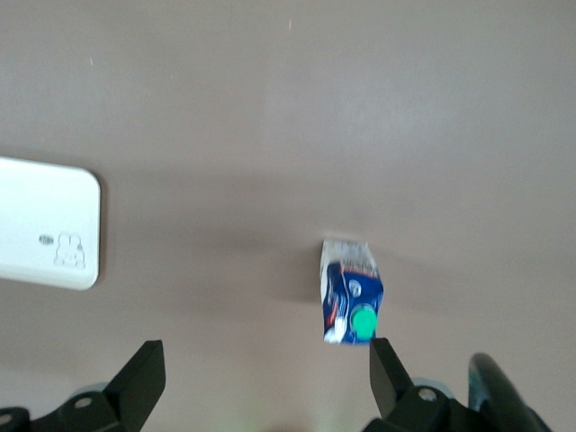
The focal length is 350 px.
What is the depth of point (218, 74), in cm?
55.1
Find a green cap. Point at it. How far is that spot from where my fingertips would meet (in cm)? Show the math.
Where the fingertips would meet: pixel (267, 344), depth ≈ 16.4 cm
Green cap: pixel (364, 319), depth ≈ 41.5 cm
Ahead = object depth - fingertip depth = 41.5 - 16.4 = 25.1 cm
Right of the fingertips ≈ 10.0 cm
Down from the fingertips ≈ 6.3 cm
Straight-line distance = sqrt(ahead^2 + right^2 + down^2) = sqrt(25.1^2 + 10.0^2 + 6.3^2) = 27.7 cm
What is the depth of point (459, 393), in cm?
64.4
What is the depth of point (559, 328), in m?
0.605
